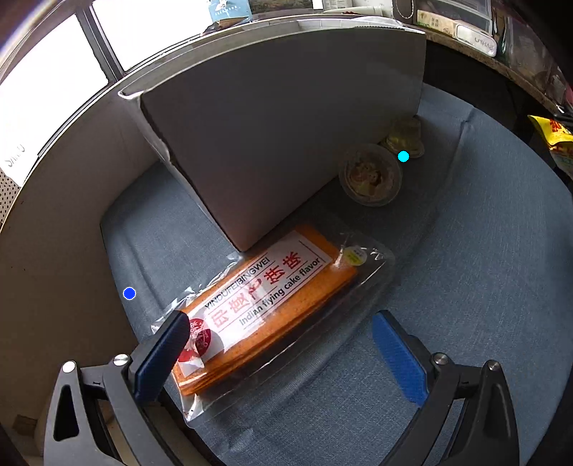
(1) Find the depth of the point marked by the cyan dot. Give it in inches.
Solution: approximately 7.0 inches
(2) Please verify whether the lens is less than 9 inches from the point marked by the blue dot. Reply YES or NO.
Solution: YES
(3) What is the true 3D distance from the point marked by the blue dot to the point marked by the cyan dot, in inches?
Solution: approximately 11.5 inches
